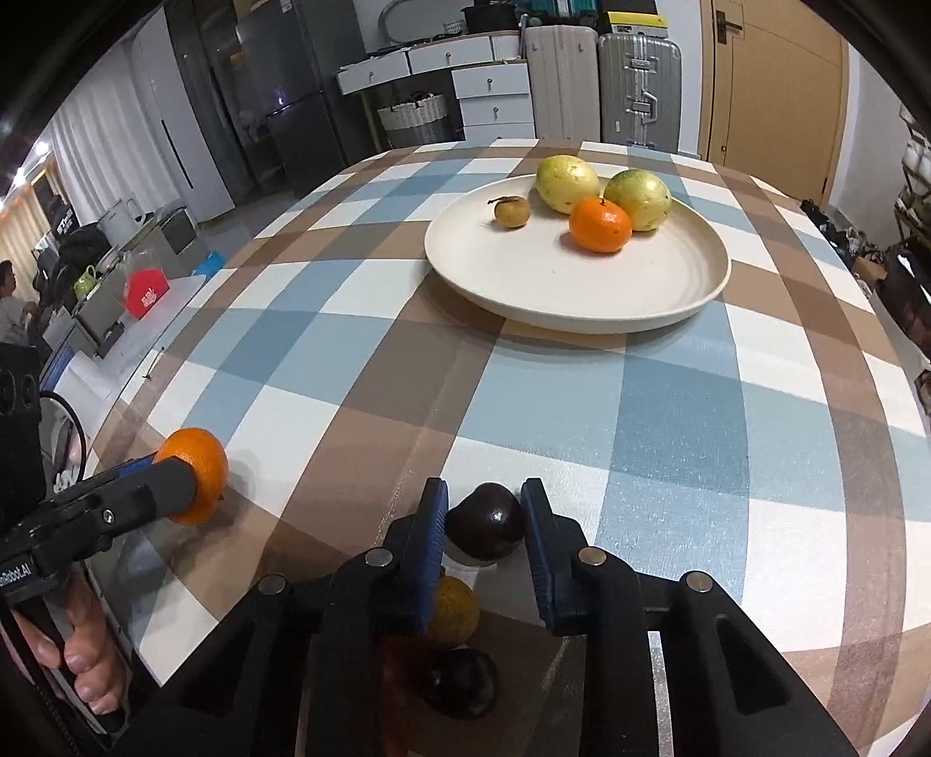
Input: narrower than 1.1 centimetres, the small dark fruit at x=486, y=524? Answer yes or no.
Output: No.
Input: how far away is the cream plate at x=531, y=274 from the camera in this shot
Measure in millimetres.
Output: 210 millimetres.
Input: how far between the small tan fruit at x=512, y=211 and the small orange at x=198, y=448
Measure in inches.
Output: 9.4 inches.
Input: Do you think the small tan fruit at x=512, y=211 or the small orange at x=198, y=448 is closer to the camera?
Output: The small orange.
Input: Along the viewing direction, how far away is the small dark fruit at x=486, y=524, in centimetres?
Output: 10.9 centimetres.
